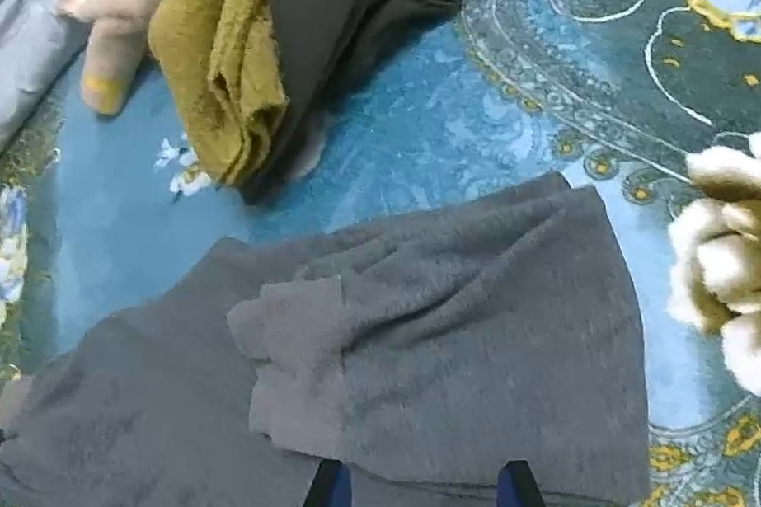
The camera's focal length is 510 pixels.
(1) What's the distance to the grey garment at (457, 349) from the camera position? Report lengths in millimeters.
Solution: It's 294 mm away.
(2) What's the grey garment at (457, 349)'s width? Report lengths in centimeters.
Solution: Looks like 15.4 cm.
